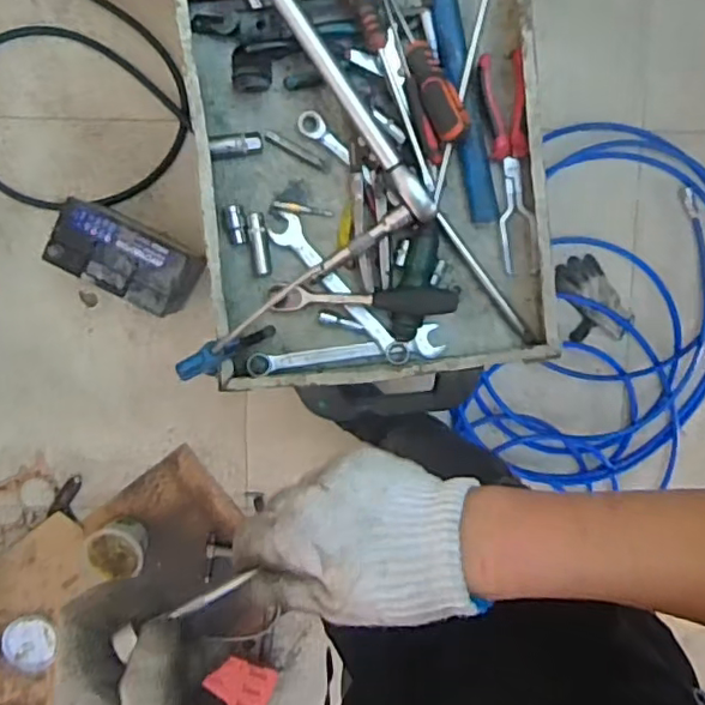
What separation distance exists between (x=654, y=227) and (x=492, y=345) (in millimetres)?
857

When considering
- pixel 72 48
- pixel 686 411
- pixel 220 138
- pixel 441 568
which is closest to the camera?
pixel 441 568

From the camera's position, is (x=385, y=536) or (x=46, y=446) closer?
(x=385, y=536)

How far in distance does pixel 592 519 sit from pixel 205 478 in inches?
47.91

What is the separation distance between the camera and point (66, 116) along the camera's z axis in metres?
1.36

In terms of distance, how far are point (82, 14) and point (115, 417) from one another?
2.602 ft

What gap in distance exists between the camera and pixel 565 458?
1.47 metres

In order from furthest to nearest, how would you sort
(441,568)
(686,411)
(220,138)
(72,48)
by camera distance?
(686,411), (72,48), (220,138), (441,568)

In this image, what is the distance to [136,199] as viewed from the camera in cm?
138.6

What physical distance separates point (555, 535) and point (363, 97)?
1.611ft

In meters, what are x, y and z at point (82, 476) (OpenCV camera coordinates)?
(-0.560, 0.257, 1.423)

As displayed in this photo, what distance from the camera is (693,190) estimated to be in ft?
4.61

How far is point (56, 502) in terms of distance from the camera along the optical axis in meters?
1.41

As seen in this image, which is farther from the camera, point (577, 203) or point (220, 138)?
point (577, 203)

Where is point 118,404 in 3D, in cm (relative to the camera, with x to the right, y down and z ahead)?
(-48.6, 10.8, 142.6)

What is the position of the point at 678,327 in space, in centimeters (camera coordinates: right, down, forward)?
(68.1, -5.1, 143.7)

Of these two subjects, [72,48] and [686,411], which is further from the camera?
[686,411]

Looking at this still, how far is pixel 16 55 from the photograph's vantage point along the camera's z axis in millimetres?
1325

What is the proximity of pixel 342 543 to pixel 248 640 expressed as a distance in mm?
1262

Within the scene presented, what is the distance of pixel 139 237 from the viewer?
119.0cm

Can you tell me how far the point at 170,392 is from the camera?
4.725ft

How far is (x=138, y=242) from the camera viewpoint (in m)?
1.19

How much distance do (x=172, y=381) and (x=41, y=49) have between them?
691 millimetres
